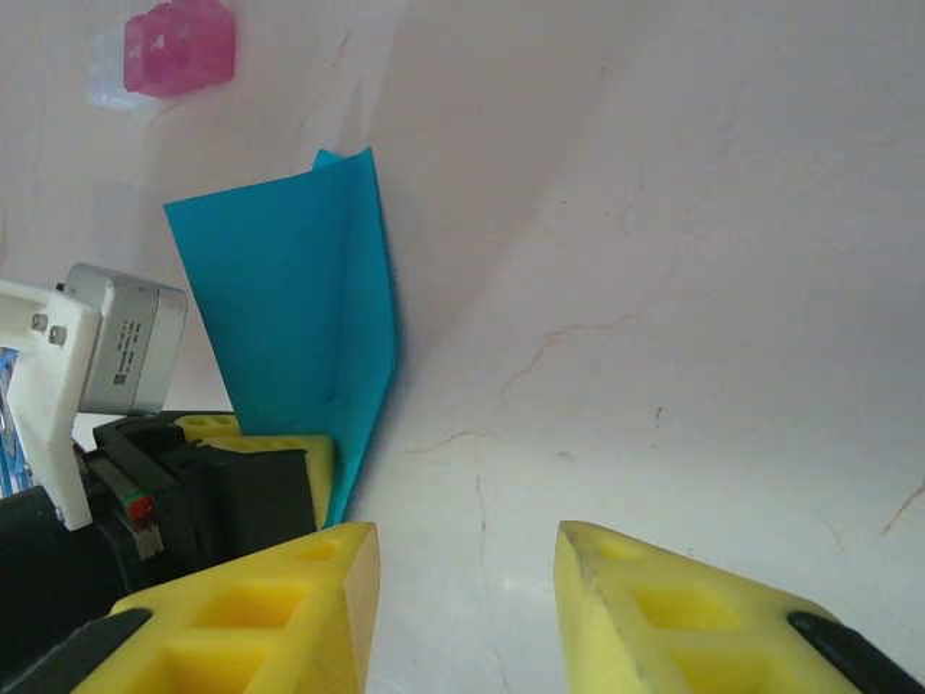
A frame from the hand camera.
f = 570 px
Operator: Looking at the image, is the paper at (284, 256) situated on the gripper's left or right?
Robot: Left
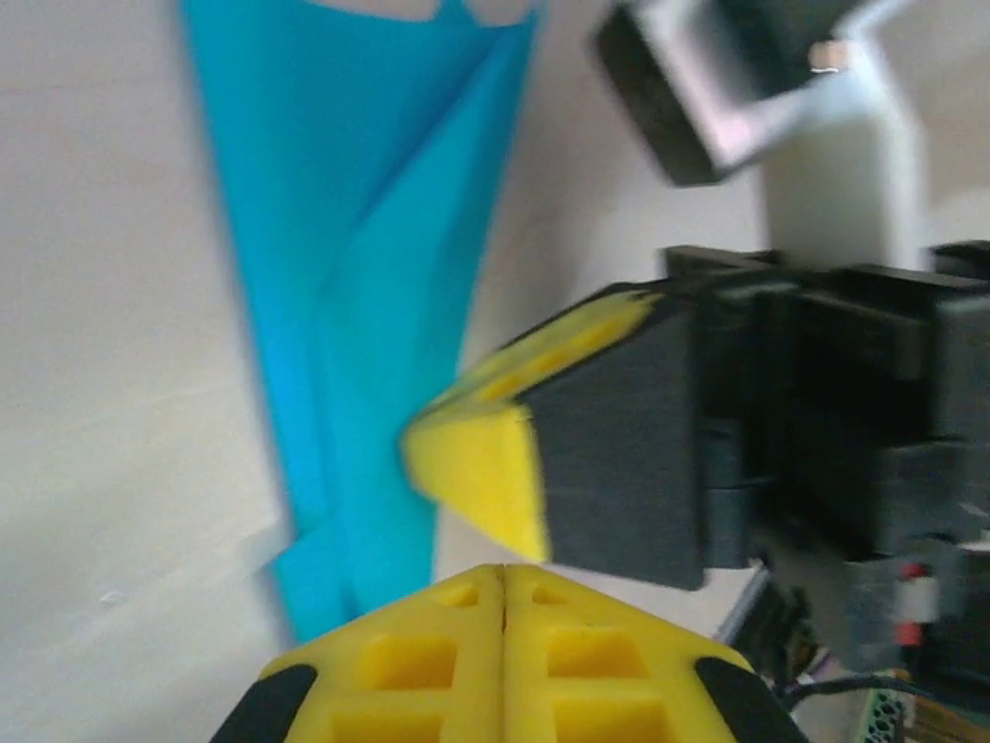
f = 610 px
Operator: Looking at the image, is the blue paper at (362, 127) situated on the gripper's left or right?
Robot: Left
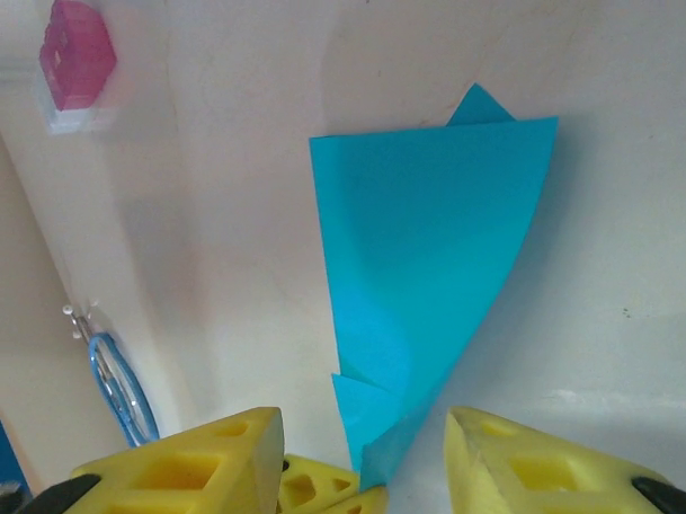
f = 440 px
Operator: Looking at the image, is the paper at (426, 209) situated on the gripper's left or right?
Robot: Right
